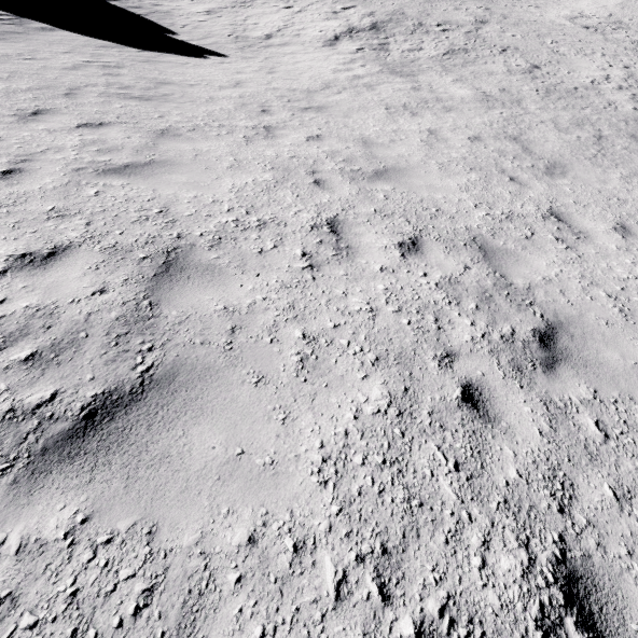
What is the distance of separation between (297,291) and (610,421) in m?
3.06

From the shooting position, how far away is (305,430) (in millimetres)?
2491

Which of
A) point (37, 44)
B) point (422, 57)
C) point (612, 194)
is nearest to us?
point (612, 194)

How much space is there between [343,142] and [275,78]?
19.2ft

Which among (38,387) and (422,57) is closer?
(38,387)

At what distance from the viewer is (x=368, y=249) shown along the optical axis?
14.4 feet

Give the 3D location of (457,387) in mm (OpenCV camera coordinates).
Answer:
(1197, 590, 2994)

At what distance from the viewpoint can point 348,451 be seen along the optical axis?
243 centimetres

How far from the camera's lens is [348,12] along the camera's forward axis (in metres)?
19.4

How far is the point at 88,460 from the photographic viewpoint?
6.78ft

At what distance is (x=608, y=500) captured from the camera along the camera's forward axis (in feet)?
8.18

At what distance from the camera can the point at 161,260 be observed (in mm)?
3554

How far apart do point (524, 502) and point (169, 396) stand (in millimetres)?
2572

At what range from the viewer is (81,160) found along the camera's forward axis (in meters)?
4.90

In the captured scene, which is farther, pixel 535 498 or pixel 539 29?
pixel 539 29

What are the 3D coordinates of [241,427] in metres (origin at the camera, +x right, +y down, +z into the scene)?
(-0.54, 0.76, 2.42)

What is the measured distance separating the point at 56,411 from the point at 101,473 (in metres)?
0.57

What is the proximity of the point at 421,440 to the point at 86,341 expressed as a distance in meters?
2.67

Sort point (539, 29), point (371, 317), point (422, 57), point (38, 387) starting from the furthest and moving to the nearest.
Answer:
point (539, 29) > point (422, 57) > point (371, 317) > point (38, 387)

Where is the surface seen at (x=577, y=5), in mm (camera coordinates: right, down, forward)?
(20755, -25192, 27697)

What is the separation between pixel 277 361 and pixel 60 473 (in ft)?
5.11

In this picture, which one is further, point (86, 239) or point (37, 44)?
point (37, 44)

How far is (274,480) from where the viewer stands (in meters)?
2.21
